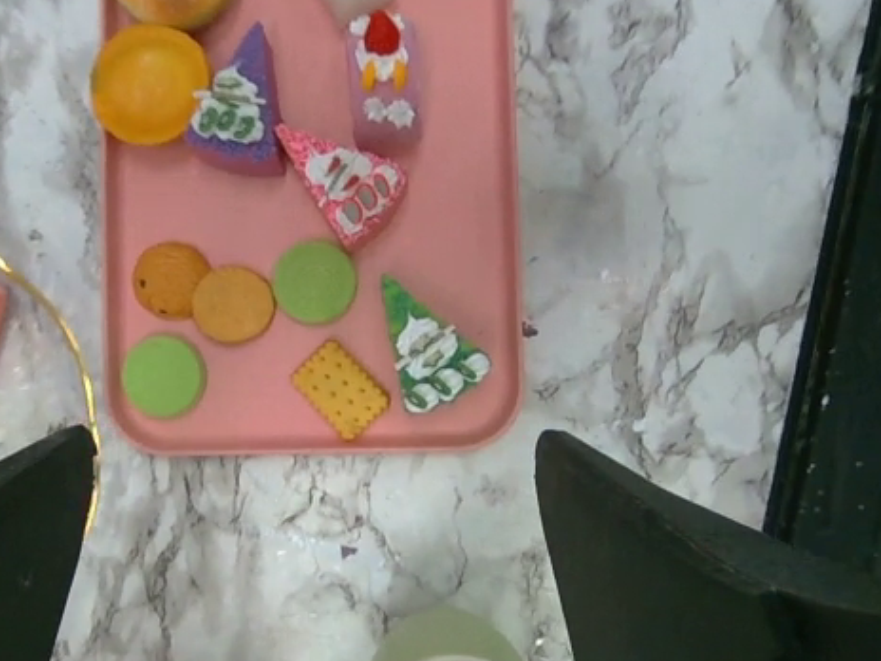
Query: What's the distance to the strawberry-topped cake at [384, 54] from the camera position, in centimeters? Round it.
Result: Somewhere near 35 cm.
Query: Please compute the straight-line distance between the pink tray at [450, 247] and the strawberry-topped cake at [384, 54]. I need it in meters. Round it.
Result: The distance is about 0.10 m.
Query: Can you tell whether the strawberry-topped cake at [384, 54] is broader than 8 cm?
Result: No
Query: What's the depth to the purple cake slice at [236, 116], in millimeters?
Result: Roughly 369 mm.
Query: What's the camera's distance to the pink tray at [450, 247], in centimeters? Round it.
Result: Roughly 40 cm.
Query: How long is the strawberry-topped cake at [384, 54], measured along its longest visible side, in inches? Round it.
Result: Looks like 3 in.
